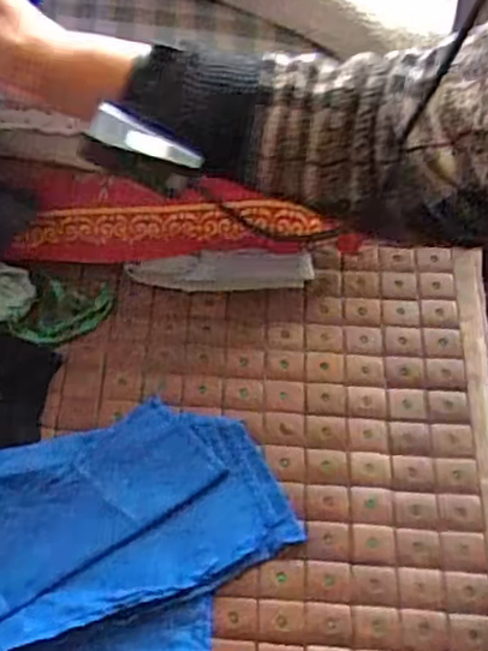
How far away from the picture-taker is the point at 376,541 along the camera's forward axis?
2.320 feet

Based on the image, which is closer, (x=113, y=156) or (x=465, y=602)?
(x=113, y=156)

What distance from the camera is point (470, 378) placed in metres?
0.781

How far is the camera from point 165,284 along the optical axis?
796 mm

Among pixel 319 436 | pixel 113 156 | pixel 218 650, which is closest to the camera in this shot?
pixel 113 156

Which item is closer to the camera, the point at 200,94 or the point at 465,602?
the point at 200,94

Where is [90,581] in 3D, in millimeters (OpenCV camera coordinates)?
(-125, 205, 669)

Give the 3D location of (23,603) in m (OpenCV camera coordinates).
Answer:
(-0.177, 0.219, 0.658)

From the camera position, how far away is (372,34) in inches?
26.95

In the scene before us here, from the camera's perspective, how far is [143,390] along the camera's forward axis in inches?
29.74

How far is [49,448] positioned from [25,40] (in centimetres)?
38.0

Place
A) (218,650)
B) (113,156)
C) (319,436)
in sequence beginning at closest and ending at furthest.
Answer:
(113,156) < (218,650) < (319,436)

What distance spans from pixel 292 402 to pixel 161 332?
14.4 centimetres

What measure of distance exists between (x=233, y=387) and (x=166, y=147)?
35.0 cm

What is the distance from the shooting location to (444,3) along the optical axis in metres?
0.751

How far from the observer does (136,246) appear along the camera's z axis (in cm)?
76.7

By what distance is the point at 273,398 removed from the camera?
76.0cm

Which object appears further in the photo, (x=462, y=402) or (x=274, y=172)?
(x=462, y=402)

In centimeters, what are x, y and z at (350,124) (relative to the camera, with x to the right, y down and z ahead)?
(6.2, -11.6, 45.0)

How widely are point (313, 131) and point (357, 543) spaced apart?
38.8 cm

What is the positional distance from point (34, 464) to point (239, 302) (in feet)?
0.827

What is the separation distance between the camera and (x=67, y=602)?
65.7 centimetres

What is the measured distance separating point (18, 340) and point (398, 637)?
0.418 m
